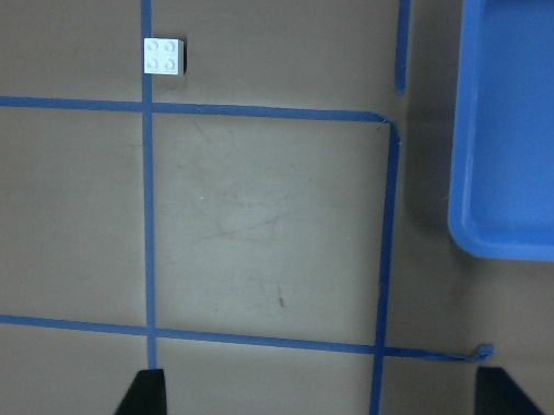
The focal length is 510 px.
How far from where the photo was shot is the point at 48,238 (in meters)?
0.539

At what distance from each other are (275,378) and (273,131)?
0.857ft

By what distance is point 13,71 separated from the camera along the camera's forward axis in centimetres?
50.5

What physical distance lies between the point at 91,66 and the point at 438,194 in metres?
0.361

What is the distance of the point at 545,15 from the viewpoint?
17.30 inches

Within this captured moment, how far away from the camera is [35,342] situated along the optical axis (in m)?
0.567

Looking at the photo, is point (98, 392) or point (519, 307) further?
point (98, 392)

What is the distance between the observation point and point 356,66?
0.468m

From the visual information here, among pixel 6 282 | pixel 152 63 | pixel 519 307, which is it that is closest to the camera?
pixel 152 63

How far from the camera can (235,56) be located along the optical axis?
479 mm

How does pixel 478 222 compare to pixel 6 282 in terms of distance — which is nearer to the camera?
pixel 478 222

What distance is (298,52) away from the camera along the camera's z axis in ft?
1.546

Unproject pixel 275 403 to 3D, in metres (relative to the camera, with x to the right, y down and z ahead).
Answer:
(-0.001, 0.210, 0.551)

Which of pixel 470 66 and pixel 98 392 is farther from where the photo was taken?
pixel 98 392

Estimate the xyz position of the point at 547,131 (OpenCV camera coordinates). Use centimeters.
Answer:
(24.9, -7.0, 46.0)

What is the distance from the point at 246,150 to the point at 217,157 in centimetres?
3.0

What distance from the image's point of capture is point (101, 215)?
0.527 meters

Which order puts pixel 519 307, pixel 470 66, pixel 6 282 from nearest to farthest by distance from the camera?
1. pixel 470 66
2. pixel 519 307
3. pixel 6 282

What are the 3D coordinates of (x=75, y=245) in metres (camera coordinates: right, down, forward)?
(-0.211, 0.040, 0.538)

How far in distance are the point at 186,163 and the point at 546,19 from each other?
358 millimetres

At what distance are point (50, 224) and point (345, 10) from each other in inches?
14.49

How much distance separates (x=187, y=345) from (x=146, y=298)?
0.218ft

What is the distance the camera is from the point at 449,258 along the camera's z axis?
0.496m
